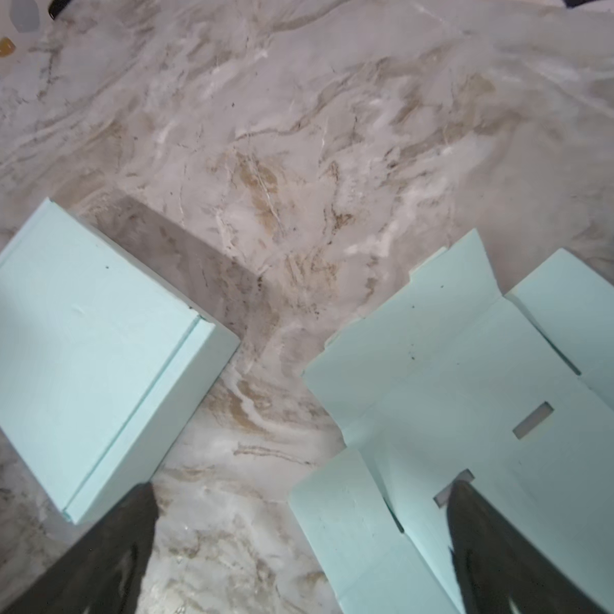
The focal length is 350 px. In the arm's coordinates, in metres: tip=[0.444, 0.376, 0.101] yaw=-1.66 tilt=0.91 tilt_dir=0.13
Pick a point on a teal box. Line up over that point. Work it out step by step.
Teal box: at (91, 359)
Going straight down, the gripper lands at: (340, 485)
Gap right in the image ≈ -0.120 m
Gap up in the image ≈ 0.055 m
Image right, in the arm's axes = (cos(yaw), sin(yaw)) = (cos(-1.66), sin(-1.66)) = (-0.089, -0.996)
Image up, in the arm's axes = (-sin(yaw), cos(yaw)) = (0.996, -0.089)
Move = gap right × image right + gap up × image up = -0.120 × (-0.089, -0.996) + 0.055 × (0.996, -0.089) = (0.065, 0.115) m
Goal = tip + move = (0.444, 0.376) + (0.065, 0.115) = (0.509, 0.491) m
Length of the move = √(0.065² + 0.115²) = 0.132 m
Lined up already (within 0.02 m)? 0.132 ≥ 0.02, so no
